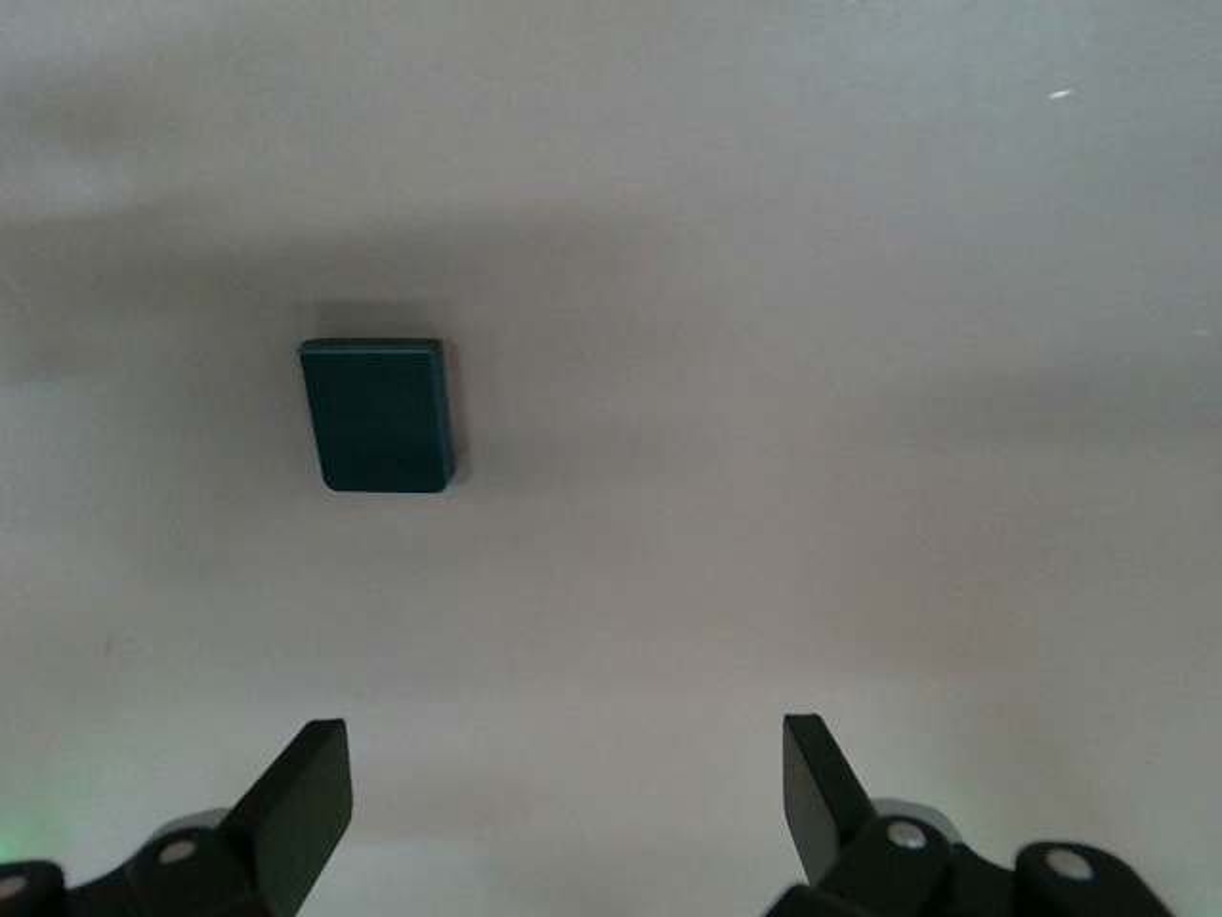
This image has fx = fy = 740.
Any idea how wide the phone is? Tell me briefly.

73 millimetres

